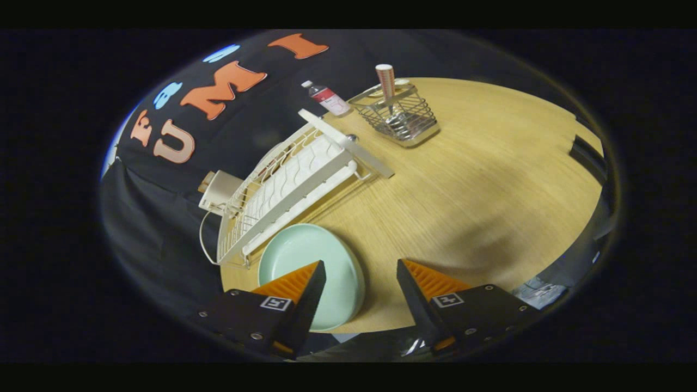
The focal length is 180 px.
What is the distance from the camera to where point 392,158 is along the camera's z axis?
10.15 inches

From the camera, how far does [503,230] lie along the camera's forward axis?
11.9cm

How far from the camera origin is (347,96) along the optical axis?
0.603 m

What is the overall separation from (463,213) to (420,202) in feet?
0.169

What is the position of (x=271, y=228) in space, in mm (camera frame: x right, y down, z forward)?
(-155, 55, 315)

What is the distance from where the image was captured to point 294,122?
2.135 ft

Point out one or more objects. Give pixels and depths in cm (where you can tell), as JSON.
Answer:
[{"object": "wire basket", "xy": [400, 114]}, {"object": "cable", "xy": [201, 234]}, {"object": "spoon", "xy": [386, 81]}, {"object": "wooden table", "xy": [479, 179], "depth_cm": 16.0}, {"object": "small bottle", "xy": [326, 98], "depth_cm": 41.0}, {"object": "pale green plate", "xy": [305, 261]}]

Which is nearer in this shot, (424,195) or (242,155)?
(424,195)

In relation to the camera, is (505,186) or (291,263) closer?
(505,186)

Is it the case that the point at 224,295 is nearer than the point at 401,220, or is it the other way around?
the point at 224,295

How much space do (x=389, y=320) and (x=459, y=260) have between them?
0.093 meters

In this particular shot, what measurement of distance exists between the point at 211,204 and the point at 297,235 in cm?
48.4

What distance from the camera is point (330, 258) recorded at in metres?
0.206

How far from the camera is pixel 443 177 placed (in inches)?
7.44

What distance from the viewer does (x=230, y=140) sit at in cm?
62.8

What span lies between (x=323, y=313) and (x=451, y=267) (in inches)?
5.85

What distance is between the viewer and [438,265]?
14.2 centimetres

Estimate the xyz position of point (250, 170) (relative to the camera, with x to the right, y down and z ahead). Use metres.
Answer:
(-0.513, -0.191, 0.780)
